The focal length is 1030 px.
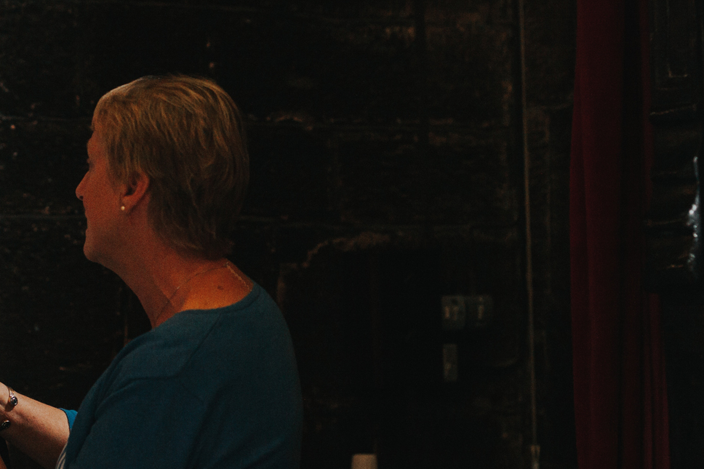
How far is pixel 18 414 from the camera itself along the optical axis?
2.00m

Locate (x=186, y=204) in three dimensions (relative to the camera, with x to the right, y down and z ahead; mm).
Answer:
(-261, -47, 1600)

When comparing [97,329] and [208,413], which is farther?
[97,329]

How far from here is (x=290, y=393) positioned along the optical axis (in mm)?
1588

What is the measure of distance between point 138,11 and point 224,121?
112 centimetres

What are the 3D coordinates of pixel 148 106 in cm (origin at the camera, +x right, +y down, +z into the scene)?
(-33, -20, 161)

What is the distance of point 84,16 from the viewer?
8.46ft

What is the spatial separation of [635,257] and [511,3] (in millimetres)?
1168

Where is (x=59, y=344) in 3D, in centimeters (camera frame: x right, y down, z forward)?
(-74, 28, 253)

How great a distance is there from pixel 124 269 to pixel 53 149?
0.99 meters

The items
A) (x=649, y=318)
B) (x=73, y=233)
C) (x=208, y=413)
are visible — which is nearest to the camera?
(x=208, y=413)

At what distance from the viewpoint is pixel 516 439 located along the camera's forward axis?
9.56 ft

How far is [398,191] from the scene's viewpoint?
2.85 m

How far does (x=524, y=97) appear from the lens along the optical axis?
2947 millimetres

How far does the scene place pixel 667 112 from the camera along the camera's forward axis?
1.59m

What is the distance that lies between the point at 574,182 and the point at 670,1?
636 millimetres

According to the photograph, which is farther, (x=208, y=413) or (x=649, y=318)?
(x=649, y=318)

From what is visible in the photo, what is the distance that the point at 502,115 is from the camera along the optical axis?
2954mm

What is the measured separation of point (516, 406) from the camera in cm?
291

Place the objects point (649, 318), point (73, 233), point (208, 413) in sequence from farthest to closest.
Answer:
point (73, 233)
point (649, 318)
point (208, 413)

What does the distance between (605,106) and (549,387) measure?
3.45 feet

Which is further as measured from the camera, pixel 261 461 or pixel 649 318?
pixel 649 318

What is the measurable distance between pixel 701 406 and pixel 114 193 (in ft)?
3.12
